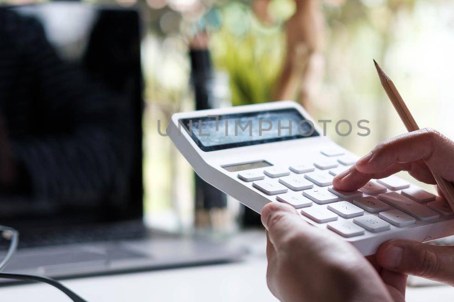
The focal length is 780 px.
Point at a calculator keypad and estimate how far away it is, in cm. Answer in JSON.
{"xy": [346, 204], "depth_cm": 44.0}
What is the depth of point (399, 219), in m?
0.429
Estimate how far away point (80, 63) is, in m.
0.704
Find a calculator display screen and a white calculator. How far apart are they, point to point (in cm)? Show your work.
Calculator display screen: at (247, 129), depth ≈ 51.3 cm
White calculator: at (303, 174), depth ≈ 47.2 cm
Offset across the image ≈ 4.4 cm
Depth offset = 51.3 - 47.2 = 4.1 cm
Total distance = sqrt(offset across the image^2 + depth offset^2) = sqrt(4.4^2 + 4.1^2) = 6.0 cm
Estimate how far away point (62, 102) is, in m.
0.696
